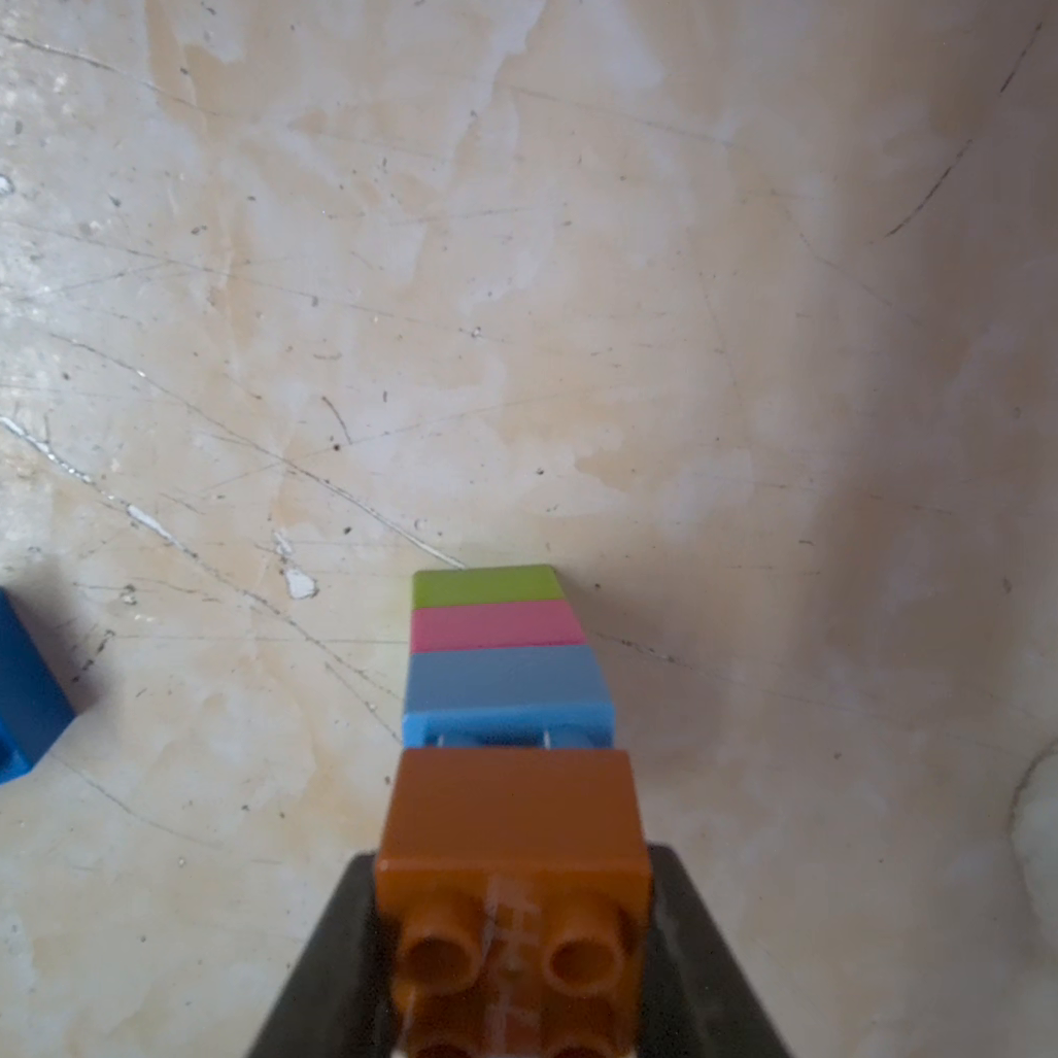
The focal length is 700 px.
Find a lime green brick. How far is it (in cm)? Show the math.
Pixel: (447, 587)
Opposite edges: (413, 590), (557, 580)
Apparent size = √((557 - 413)² + (590 - 580)²) = 144 px
Actual size ≈ 3.1 cm
Depth = focal length × actual size / apparent size = 700 × 3.1 / 144 = 15.1 cm
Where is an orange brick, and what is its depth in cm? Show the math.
Pixel: (515, 857)
Opposite edges: (380, 913), (647, 919)
Apparent size = √((647 - 380)² + (919 - 913)²) = 267 px
Actual size ≈ 3.1 cm
Depth = focal length × actual size / apparent size = 700 × 3.1 / 267 = 8.1 cm
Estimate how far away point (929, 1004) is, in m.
0.210
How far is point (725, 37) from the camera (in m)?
0.135
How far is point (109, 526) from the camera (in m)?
0.145
